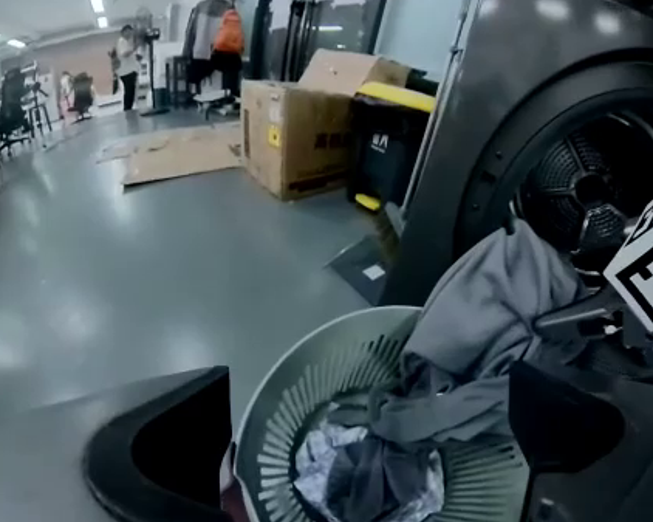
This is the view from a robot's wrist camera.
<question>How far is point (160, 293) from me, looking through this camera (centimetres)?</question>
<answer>61.5</answer>
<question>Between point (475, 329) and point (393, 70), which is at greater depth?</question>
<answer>point (393, 70)</answer>
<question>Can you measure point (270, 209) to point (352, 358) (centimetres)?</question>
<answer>78.8</answer>
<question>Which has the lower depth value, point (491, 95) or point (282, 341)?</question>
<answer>point (491, 95)</answer>
